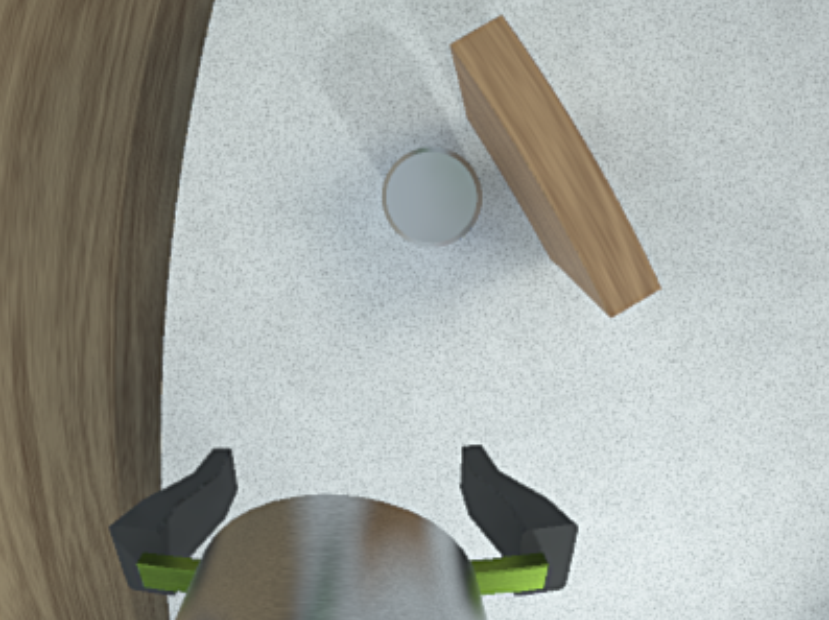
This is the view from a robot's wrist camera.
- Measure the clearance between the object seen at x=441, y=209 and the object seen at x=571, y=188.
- roughly 2.1 cm
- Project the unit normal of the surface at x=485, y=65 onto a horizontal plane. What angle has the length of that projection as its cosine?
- roughly 90°
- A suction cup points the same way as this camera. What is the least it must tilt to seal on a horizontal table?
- roughly 15°
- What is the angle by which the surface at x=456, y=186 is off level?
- roughly 0°
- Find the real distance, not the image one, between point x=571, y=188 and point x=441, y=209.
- roughly 14.8 cm
